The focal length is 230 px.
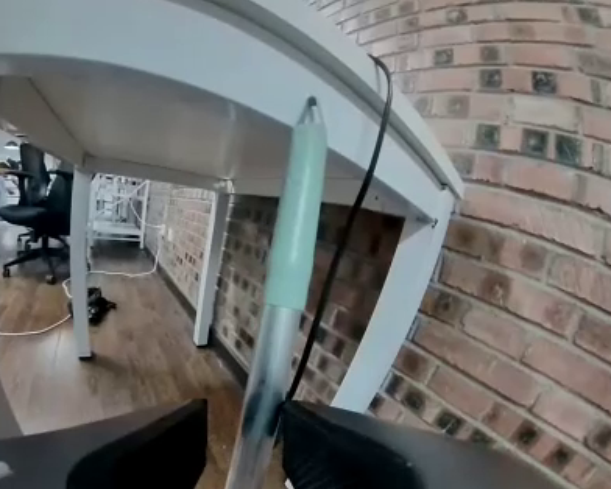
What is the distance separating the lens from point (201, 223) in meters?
1.133

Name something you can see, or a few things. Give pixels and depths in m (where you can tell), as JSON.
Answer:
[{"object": "white table", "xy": [133, 36]}, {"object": "black cable", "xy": [357, 206]}, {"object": "broom handle", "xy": [273, 344], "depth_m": 0.088}]

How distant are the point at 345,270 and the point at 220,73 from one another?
48.3 centimetres

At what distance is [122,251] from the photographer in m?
1.970

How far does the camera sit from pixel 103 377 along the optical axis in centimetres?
52.1

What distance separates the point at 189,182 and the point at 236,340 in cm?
61.3

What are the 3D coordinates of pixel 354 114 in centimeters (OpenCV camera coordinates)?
(3.7, -9.2, 16.6)

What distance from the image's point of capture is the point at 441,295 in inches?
15.78

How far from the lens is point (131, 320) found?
923mm

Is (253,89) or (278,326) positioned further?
(253,89)

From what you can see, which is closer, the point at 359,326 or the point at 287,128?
the point at 287,128

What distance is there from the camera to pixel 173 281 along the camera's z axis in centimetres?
138.0

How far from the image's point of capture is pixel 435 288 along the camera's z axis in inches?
16.15

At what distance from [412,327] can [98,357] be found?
1.022 metres

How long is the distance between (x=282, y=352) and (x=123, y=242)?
3013 mm

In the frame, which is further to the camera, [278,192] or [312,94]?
[278,192]

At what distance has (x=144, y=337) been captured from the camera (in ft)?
2.731

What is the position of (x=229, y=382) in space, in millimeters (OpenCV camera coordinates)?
(-269, 521, 755)
